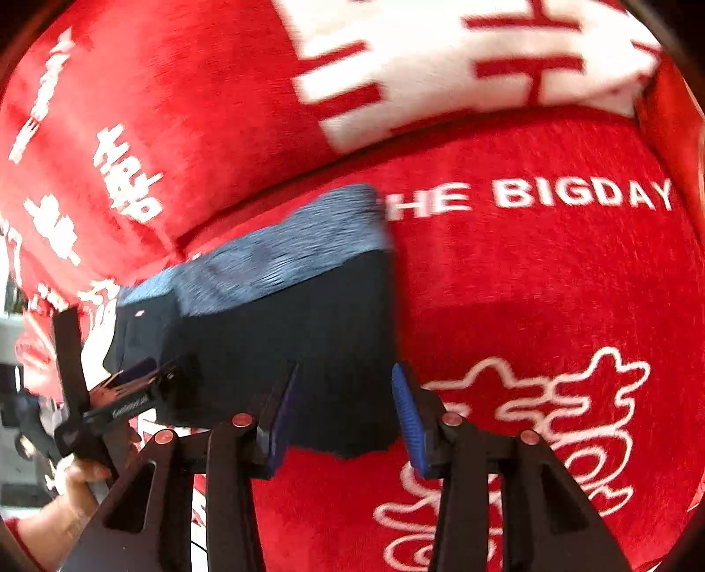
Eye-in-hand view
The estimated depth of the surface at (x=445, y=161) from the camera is 7.4 inches.
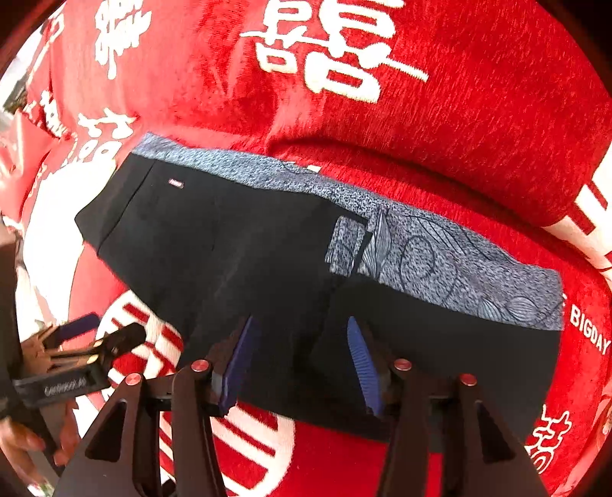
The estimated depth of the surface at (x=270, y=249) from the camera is 7.1 inches.
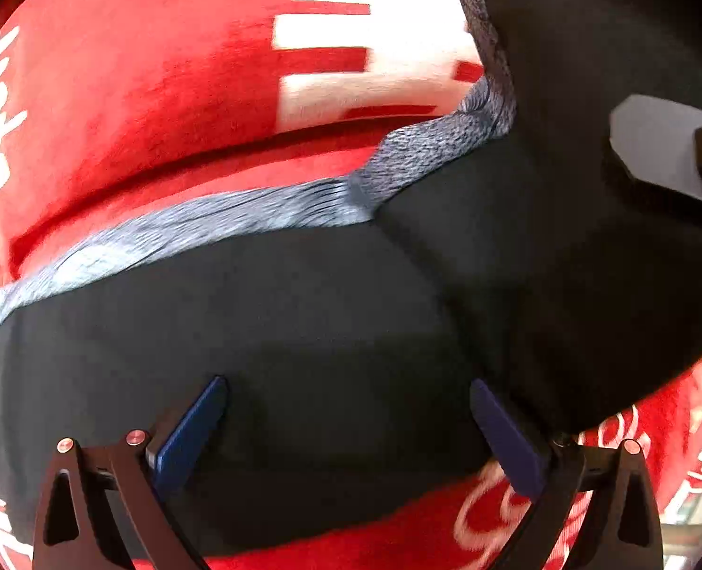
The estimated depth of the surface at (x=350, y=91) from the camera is 8.8 inches.
